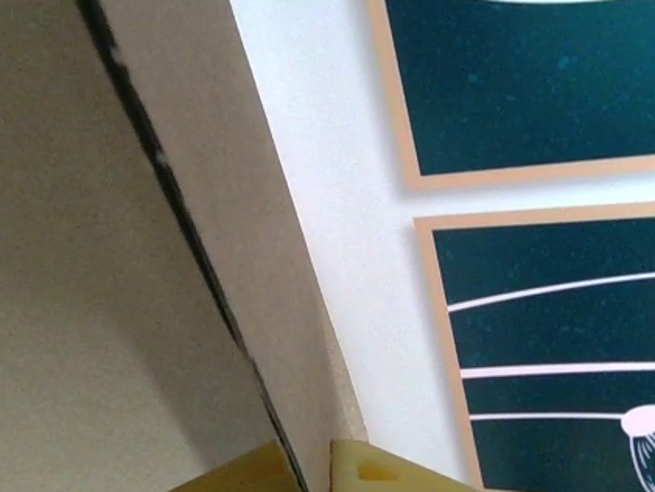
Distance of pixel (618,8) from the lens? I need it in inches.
12.3 inches
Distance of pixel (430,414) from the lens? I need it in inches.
21.3 inches
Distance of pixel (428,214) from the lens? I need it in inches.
16.3 inches
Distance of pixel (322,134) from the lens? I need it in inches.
15.6 inches
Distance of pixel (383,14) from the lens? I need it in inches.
13.5 inches
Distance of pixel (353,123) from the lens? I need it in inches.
15.2 inches
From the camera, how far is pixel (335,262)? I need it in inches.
18.0 inches
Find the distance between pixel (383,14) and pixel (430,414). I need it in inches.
13.6 inches
